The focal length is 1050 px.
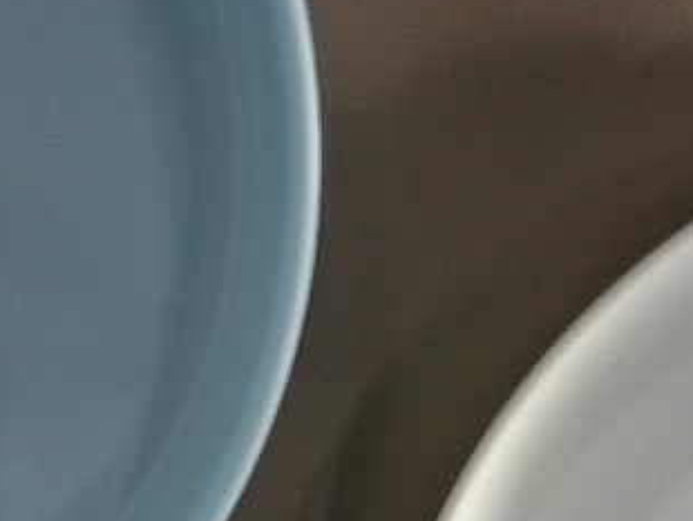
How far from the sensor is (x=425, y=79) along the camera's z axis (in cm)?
14.8

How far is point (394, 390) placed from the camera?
155 mm

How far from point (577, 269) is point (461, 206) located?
0.064 feet

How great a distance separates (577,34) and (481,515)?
6.9 centimetres

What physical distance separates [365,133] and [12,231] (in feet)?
0.165

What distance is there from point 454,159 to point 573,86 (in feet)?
0.064

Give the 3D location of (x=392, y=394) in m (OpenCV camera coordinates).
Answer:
(0.007, 0.020, 0.155)

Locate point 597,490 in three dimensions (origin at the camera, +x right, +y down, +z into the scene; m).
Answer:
(0.037, 0.034, 0.156)

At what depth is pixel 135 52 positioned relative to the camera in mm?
138

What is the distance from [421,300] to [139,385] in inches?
1.65

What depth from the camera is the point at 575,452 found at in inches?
6.01

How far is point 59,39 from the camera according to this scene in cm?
13.8

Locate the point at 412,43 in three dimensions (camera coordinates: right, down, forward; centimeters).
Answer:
(0.9, -3.0, 14.7)

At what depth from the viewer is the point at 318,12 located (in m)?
0.145

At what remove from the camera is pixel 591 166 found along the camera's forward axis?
152mm

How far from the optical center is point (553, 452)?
0.151m

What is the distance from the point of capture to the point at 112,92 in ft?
0.457

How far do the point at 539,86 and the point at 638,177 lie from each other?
20mm
